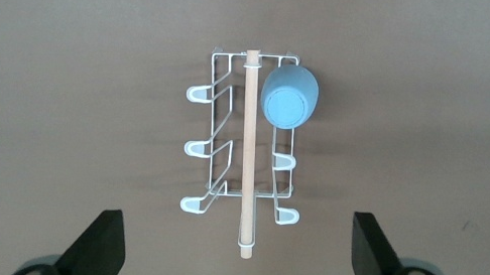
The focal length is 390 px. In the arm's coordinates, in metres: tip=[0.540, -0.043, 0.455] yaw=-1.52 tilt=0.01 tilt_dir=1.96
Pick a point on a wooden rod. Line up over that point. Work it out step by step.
Wooden rod: at (246, 227)
Where the gripper would land: (256, 119)
Error right in the image: about -0.015 m
Error up in the image: about -0.129 m
Image right, in the arm's axes = (cos(yaw), sin(yaw)) = (cos(-1.52), sin(-1.52)) = (0.051, -0.999)
Image up, in the arm's axes = (-sin(yaw), cos(yaw)) = (0.999, 0.051)
Move = error right * image right + error up * image up = -0.015 * (0.051, -0.999) + (-0.129) * (0.999, 0.051) = (-0.130, 0.008) m
Target = tip + move = (0.540, -0.043) + (-0.130, 0.008) = (0.410, -0.035) m
Distance to move = sqrt((-0.130)^2 + 0.008^2) = 0.130 m
Lined up already (within 0.02 m)? 0.130 >= 0.02, so no
